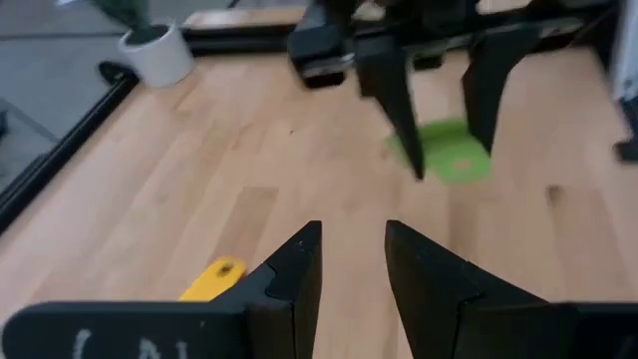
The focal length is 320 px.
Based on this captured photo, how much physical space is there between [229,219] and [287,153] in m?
0.114

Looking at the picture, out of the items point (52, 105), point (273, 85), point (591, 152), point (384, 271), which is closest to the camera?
point (384, 271)

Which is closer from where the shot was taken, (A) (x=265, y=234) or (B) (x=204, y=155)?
(A) (x=265, y=234)

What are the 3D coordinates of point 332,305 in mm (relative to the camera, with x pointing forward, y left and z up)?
(292, -10, -111)

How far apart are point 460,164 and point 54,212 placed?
0.498 meters

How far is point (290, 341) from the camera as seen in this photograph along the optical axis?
0.061m

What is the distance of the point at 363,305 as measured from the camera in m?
0.288

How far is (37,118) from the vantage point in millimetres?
2273

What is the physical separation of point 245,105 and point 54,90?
2.861 meters

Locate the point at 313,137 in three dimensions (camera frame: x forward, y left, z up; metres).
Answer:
(0.433, 0.011, 0.061)

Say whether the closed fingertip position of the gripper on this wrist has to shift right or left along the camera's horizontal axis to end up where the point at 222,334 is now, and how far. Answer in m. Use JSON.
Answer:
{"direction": "left", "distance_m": 0.021}

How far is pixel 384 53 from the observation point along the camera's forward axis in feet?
0.607

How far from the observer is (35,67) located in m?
2.800

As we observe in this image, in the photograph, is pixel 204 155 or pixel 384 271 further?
pixel 204 155

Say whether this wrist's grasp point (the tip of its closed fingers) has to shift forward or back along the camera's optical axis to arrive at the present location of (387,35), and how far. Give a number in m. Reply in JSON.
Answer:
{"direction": "forward", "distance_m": 0.083}

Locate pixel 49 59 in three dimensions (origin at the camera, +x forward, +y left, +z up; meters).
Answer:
(2.866, 2.441, 1.107)

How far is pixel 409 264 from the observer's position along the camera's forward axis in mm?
82

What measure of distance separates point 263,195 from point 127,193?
19.3 cm

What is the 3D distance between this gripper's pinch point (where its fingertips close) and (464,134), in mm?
135

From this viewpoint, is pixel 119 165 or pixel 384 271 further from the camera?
pixel 119 165

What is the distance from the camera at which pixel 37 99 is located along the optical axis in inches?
96.04

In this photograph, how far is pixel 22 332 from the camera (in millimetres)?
36

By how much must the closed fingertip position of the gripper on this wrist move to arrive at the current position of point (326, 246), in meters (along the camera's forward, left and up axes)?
(0.220, 0.005, -0.046)

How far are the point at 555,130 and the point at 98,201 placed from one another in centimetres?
57.8

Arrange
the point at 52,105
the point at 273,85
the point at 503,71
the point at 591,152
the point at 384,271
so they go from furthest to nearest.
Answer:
the point at 52,105, the point at 273,85, the point at 591,152, the point at 384,271, the point at 503,71

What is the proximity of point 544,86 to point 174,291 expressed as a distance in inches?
20.20

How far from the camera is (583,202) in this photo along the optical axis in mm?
313
